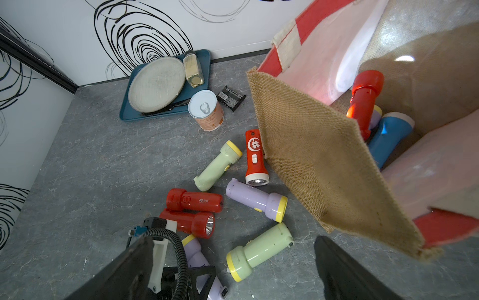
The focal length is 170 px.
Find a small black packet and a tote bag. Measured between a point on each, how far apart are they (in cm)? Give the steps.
Small black packet: at (231, 97), depth ≈ 45.1 cm
Tote bag: at (323, 155), depth ≈ 20.5 cm
Gap in the image plane ≈ 18.1 cm
Depth gap = 45.1 - 20.5 = 24.6 cm
Straight-line distance = √(gap in the image plane² + depth gap²) = √(18.1² + 24.6²) = 30.5 cm
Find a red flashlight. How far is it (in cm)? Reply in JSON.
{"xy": [365, 99], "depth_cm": 29.3}
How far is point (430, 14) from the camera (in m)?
0.208
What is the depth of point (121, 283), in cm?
6.9
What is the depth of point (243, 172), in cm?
38.4
